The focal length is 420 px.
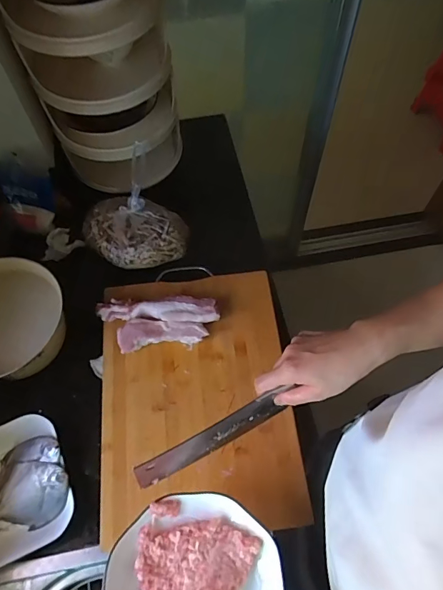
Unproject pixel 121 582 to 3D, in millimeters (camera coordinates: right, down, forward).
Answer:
(-108, 313, 454)

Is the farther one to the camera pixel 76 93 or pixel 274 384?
pixel 76 93

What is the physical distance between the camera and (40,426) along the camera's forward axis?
627 millimetres

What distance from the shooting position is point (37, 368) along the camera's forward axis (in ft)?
2.088

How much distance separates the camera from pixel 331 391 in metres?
0.440

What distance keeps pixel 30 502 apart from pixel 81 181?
60.5 centimetres

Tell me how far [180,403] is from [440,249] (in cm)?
149.9

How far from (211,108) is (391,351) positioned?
32.25 inches

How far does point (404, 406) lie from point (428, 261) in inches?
57.56

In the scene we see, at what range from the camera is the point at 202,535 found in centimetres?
48.2

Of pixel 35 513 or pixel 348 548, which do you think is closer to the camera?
pixel 348 548

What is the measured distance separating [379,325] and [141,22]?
0.577 m

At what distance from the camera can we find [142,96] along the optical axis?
0.750m

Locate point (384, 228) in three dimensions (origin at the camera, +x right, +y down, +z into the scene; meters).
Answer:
(0.754, -0.305, 1.929)

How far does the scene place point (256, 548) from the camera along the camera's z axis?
1.577 ft

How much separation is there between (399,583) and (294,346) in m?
0.222

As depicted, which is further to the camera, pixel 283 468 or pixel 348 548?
pixel 283 468

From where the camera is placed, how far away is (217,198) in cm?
122.6

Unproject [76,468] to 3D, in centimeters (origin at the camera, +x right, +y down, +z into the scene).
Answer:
(-23.4, 28.1, 67.5)

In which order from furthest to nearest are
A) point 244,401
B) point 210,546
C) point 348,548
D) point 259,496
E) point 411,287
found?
point 411,287
point 244,401
point 259,496
point 210,546
point 348,548

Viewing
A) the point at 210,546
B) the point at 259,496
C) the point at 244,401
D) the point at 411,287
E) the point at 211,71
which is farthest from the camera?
the point at 411,287

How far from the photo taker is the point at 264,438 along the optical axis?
61.6 cm

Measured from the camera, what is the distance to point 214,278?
74.6cm
